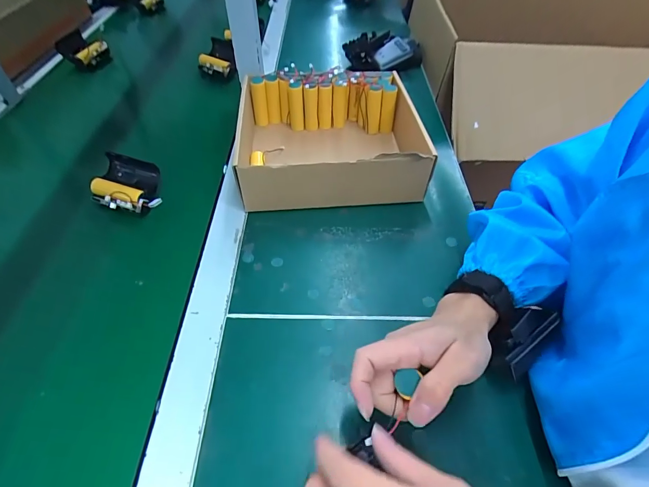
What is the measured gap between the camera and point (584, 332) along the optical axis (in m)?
0.280

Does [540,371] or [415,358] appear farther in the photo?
[540,371]

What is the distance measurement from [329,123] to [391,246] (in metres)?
0.259

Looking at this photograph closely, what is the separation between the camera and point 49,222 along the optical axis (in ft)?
2.399

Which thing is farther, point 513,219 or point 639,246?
point 513,219

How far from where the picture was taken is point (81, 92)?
2.490 ft

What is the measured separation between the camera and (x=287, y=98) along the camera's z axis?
1.823 feet

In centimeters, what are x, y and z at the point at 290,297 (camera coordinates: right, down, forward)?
(-3.6, 5.8, 39.0)

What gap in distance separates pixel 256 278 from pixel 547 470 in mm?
313

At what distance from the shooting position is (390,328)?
0.370m

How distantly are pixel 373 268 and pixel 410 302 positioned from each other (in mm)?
56

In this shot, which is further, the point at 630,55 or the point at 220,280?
the point at 630,55

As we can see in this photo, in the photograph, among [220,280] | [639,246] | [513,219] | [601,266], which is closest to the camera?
[639,246]

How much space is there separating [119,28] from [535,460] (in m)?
1.289

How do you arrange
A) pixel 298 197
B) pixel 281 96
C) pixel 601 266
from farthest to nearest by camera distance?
1. pixel 281 96
2. pixel 298 197
3. pixel 601 266

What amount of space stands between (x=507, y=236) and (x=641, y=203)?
10.6 centimetres

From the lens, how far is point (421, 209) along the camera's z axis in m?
0.478

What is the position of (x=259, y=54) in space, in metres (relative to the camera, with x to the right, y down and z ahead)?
(-0.101, -0.296, 0.570)

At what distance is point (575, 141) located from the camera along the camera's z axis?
1.168ft

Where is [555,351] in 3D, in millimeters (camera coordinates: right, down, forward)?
(204, 96, 322)

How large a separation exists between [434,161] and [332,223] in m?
0.143

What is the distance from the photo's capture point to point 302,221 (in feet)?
1.502

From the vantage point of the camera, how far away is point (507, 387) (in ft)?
1.063
